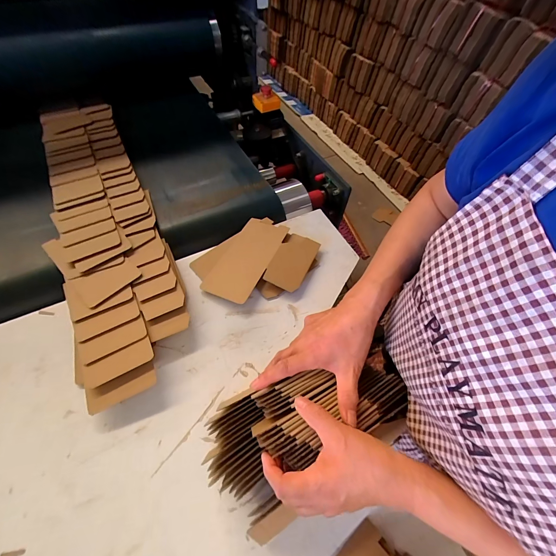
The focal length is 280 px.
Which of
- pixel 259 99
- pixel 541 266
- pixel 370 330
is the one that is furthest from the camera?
pixel 259 99

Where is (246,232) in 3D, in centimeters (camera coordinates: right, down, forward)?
(-8.0, -11.7, 71.0)

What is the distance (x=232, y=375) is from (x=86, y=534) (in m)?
0.30

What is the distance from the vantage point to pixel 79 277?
56.5cm

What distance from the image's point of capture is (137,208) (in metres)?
0.68

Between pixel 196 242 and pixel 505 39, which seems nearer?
pixel 196 242

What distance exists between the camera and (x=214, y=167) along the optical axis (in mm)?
799

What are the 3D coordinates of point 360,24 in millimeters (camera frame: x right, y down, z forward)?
(626, -1935, 2102)

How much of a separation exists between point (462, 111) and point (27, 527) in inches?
87.10

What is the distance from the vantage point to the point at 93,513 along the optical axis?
1.358 feet

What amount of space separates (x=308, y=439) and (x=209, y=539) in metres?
0.27

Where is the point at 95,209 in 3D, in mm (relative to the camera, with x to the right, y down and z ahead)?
(-444, -167, 670)

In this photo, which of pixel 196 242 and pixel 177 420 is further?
pixel 196 242

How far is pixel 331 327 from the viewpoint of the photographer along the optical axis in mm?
340

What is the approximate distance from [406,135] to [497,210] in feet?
6.97

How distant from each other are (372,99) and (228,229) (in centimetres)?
201.2

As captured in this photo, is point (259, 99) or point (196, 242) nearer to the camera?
point (196, 242)

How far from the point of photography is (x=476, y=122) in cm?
149.6

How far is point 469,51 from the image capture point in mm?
1424

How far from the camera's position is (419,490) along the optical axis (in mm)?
246

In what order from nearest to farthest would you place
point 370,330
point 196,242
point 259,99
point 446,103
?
point 370,330 < point 196,242 < point 259,99 < point 446,103

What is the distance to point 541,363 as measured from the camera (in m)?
0.17

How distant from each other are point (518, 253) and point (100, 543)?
2.029ft
